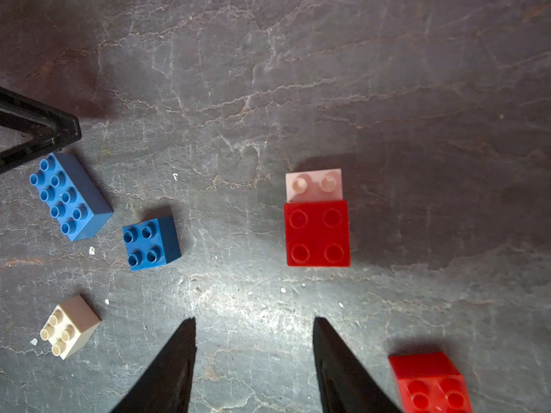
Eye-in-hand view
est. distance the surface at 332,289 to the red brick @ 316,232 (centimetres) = 5.9
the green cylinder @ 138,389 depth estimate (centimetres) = Not found.
